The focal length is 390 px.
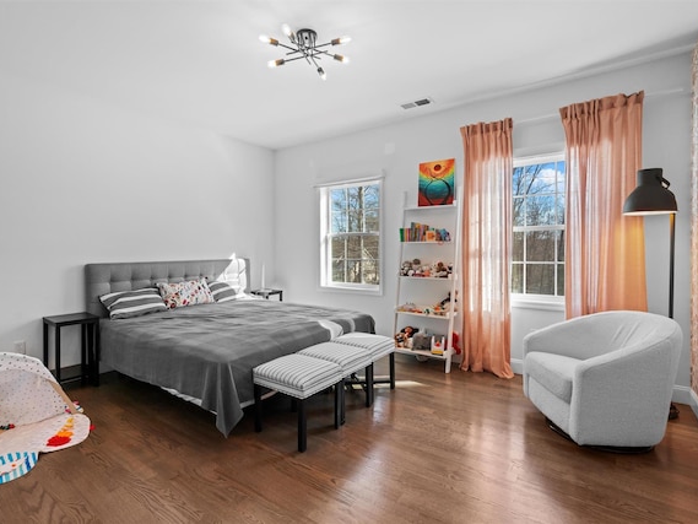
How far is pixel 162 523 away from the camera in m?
1.67

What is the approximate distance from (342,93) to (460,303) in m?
2.38

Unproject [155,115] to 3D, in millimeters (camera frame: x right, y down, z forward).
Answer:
(-2105, -1584, 4114)

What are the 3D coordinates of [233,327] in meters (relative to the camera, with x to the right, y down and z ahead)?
(-0.94, 0.53, 3.09)

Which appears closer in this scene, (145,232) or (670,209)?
(670,209)

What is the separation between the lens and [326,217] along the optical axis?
523cm

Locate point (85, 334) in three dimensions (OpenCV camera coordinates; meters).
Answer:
(-2.39, 0.65, 3.41)

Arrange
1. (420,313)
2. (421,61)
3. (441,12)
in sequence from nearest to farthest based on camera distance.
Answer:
1. (441,12)
2. (421,61)
3. (420,313)

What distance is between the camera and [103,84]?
3.33m

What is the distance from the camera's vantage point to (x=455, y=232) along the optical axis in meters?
4.02

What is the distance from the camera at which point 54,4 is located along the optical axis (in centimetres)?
228

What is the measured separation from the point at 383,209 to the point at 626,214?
7.83 ft

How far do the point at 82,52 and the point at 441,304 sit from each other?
3816 millimetres

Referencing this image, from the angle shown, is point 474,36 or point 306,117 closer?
point 474,36

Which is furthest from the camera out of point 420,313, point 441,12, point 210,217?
point 210,217

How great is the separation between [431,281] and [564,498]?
8.40 feet

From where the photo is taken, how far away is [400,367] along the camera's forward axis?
3.95 m

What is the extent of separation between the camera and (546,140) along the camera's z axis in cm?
358

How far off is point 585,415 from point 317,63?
3080 mm

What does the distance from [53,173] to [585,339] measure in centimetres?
463

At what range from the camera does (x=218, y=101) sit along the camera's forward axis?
3.79m

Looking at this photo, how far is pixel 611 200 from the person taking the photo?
3171 mm

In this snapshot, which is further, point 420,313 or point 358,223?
point 358,223
